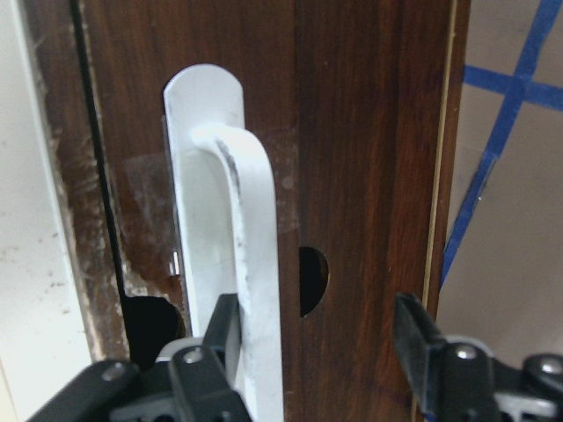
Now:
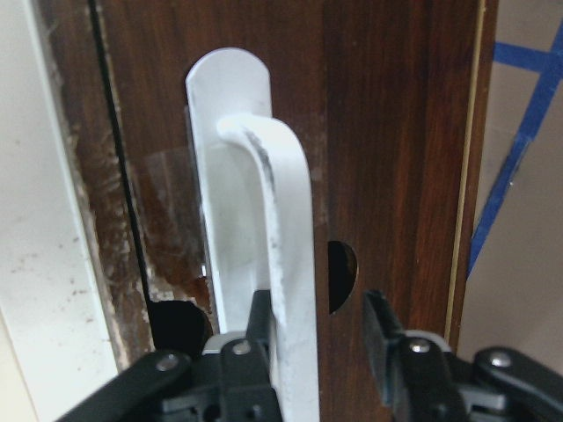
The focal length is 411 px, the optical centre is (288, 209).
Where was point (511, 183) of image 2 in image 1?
[479, 198]
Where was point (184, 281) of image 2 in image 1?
[157, 278]
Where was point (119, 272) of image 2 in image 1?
[94, 267]
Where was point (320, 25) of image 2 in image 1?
[292, 46]
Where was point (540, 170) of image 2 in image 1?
[505, 186]
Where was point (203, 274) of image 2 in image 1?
[176, 273]
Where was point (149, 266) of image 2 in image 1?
[124, 263]
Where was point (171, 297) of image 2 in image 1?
[145, 293]
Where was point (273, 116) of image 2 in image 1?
[245, 127]
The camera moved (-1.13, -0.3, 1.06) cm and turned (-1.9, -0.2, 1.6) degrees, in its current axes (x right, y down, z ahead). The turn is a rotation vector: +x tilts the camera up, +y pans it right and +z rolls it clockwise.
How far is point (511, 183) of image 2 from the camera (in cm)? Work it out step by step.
Match in image 1: (479, 198)
Lens distortion: small
With the camera's turn undone = (479, 198) rotated by (1.9, 0.2, -1.6) degrees = (480, 179)
Parallax in x = 480 - 511 = -31 px
Pixels from centre = 480 - 288 = 192 px
Depth = (focal length * move right - pixels from centre * move ahead) / parallax = (411 * (-1.13) - 192 * 1.06) / (-31) = (-464.43 - 203.52) / (-31) = -667.95 / (-31) = 21.5 cm
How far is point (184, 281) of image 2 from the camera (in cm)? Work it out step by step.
Match in image 1: (157, 278)
Lens distortion: small
With the camera's turn undone = (157, 278) rotated by (1.9, 0.2, -1.6) degrees = (161, 268)
Parallax in x = 161 - 184 = -23 px
Pixels from centre = 161 - 288 = -127 px
Depth = (focal length * move right - pixels from centre * move ahead) / parallax = (411 * (-1.13) - (-127) * 1.06) / (-23) = (-464.43 - (-134.62)) / (-23) = -329.81 / (-23) = 14.3 cm
